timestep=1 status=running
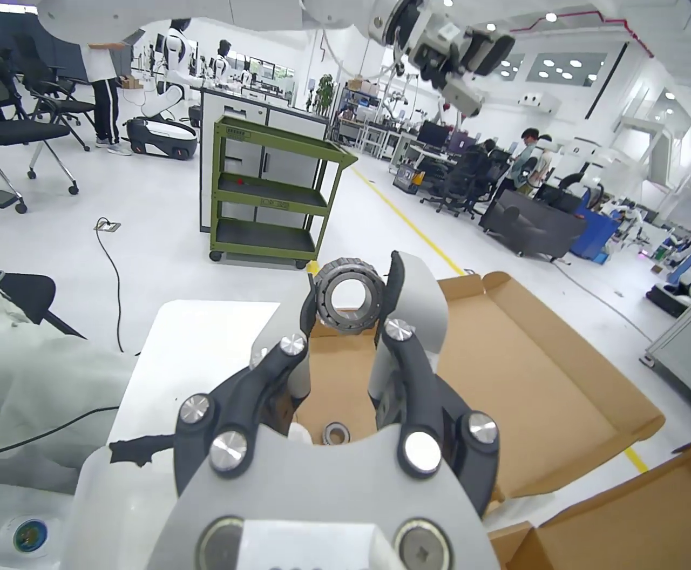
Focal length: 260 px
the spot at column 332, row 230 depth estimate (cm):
215
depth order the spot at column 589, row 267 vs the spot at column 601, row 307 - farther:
spot at column 589, row 267
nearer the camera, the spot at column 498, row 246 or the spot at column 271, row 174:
spot at column 271, row 174
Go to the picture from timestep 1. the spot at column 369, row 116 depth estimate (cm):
479
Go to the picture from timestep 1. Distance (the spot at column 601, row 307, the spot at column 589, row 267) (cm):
113
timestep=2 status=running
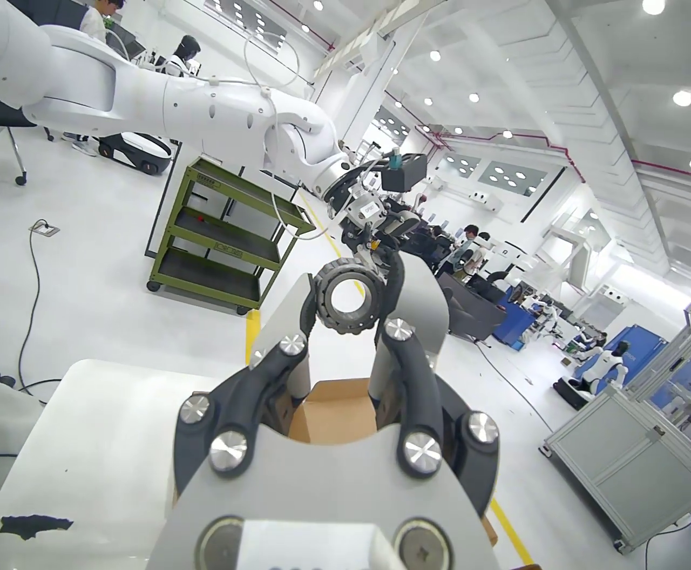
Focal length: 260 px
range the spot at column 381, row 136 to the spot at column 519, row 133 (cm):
320
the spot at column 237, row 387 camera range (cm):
7
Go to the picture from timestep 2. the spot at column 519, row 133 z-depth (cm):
553
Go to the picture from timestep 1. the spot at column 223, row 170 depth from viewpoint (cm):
147
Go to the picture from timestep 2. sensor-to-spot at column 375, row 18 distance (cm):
450
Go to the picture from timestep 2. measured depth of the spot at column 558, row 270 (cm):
528
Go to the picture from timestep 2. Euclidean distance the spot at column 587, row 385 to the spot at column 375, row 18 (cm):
694
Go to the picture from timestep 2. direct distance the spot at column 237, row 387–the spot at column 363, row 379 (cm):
55
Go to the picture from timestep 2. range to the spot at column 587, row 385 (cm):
324
